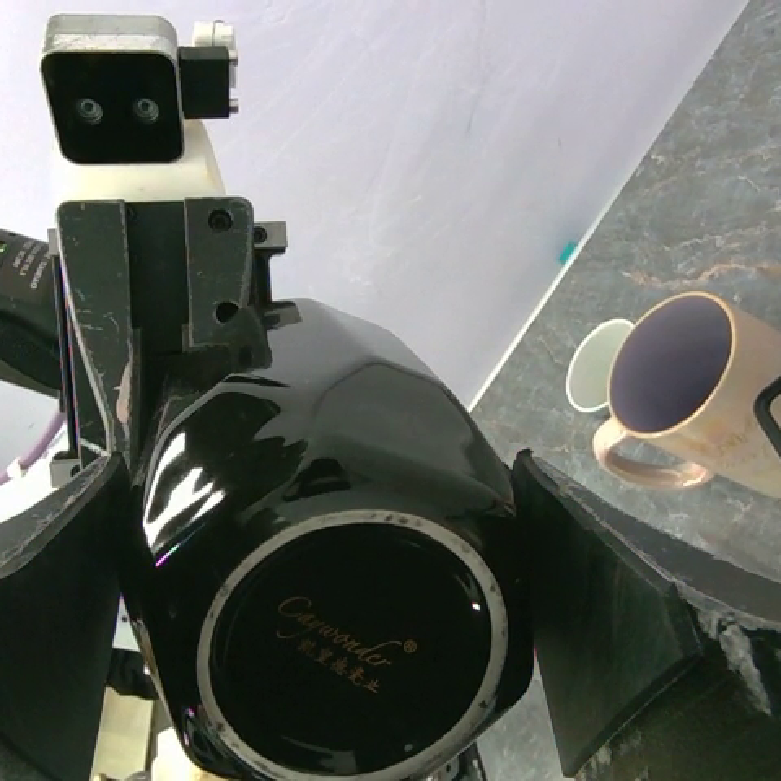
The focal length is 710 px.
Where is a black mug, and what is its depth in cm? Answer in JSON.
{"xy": [321, 554], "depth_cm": 10.3}
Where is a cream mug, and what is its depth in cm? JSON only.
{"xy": [700, 358], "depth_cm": 41.1}
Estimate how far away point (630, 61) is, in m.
0.704
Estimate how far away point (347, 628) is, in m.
0.107
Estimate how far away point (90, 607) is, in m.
0.087
